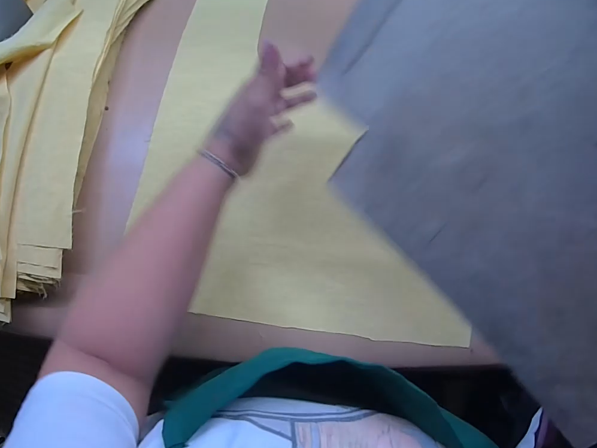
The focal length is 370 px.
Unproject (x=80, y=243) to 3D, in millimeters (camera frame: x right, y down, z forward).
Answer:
(-244, 19, 362)

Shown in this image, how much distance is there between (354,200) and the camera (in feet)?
0.985

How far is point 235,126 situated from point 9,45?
33.8cm

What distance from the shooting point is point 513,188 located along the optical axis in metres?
0.219

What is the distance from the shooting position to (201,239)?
0.910 ft

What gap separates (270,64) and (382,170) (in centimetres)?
11.7

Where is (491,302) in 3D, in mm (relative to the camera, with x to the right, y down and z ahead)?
(149, 56, 250)

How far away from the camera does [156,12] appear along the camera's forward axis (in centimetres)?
44.7

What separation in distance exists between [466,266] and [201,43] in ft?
1.356

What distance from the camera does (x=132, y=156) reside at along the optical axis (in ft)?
1.295

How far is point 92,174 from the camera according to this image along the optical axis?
385 millimetres

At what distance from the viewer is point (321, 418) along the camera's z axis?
18.2cm

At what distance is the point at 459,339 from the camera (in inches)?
14.90

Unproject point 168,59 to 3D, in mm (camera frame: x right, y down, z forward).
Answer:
(-165, -220, 429)

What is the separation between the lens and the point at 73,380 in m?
0.184
